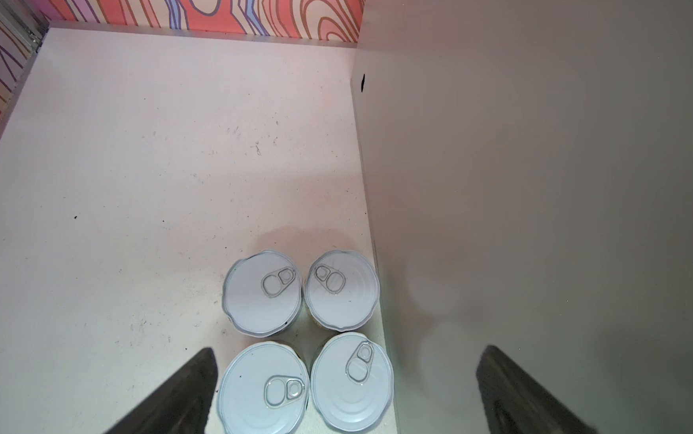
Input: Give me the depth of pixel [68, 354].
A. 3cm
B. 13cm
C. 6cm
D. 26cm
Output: D
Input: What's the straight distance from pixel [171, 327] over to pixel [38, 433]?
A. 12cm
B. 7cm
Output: A
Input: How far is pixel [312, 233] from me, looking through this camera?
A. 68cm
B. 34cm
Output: B
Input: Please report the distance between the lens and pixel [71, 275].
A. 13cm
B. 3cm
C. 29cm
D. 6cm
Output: C
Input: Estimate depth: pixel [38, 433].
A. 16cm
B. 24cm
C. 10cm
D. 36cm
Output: B
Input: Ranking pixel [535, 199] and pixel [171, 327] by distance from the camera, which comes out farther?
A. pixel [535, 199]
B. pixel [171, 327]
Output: B
